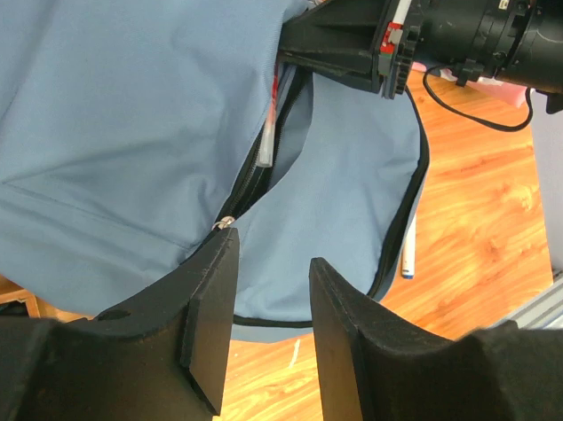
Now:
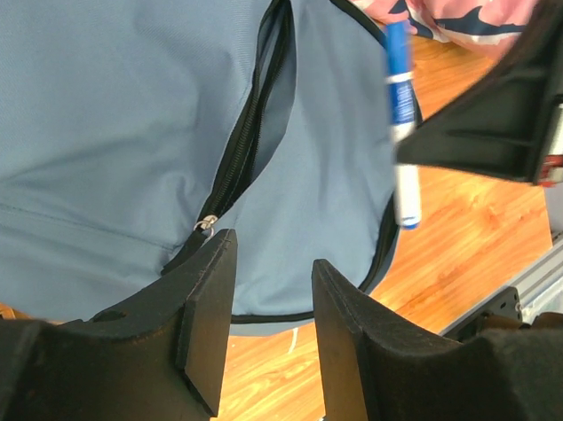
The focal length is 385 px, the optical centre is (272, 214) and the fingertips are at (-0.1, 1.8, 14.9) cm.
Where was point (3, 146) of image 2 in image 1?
[49, 141]
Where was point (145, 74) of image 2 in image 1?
[177, 85]
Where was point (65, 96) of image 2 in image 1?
[106, 100]
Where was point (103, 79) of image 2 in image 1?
[140, 87]
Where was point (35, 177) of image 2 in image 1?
[72, 171]
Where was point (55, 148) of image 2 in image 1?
[93, 146]
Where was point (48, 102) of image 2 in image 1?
[91, 104]
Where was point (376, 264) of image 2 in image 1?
[377, 281]
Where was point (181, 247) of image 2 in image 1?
[198, 246]
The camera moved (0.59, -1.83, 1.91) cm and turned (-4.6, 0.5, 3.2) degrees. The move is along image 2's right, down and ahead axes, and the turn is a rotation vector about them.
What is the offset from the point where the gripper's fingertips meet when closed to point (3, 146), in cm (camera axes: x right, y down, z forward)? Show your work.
Match in image 1: (49, 141)
Lens distortion: small
Without the rotation = (49, 141) rotated by (4.6, -0.5, -3.2) degrees = (36, 121)
Disparity in x = 36 - 3 = 33 px
Pixels from centre = 36 - 272 = -236 px
Depth = (focal length * move right - pixels from centre * move ahead) / disparity = (385 * 0.59 - (-236) * 1.91) / 33 = (227.15 - (-450.76)) / 33 = 677.91 / 33 = 20.5 cm
Right of the camera: about -14.6 cm
Down from the camera: about -3.6 cm
From the fingertips = (right, down, depth) - fingertips = (-14.6, -3.6, 20.5) - (-0.1, 1.8, 14.9) = (-14.5, -5.4, 5.6) cm
If I closed now, would that point be between the fingertips? no
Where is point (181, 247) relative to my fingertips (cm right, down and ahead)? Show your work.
Match in image 1: (198, 246)
Lens distortion: small
Without the rotation = (198, 246) rotated by (4.6, -0.5, -3.2) degrees = (196, 219)
Disparity in y = 219 - 247 = -28 px
Pixels from centre = 219 - 214 = 5 px
Depth = (focal length * move down - pixels from centre * move ahead) / disparity = (385 * (-1.83) - 5 * 1.91) / (-28) = (-704.55 - 9.55) / (-28) = -714.1 / (-28) = 25.5 cm
Right of the camera = (x - centre x) * depth / focal length = (181 - 272) * 25.5 / 385 = -6.0 cm
Down from the camera = (y - centre y) * depth / focal length = (247 - 214) * 25.5 / 385 = 2.2 cm
From the fingertips = (right, down, depth) - fingertips = (-6.0, 2.2, 25.5) - (-0.1, 1.8, 14.9) = (-5.9, 0.4, 10.6) cm
If I closed now, would that point be between the fingertips? no
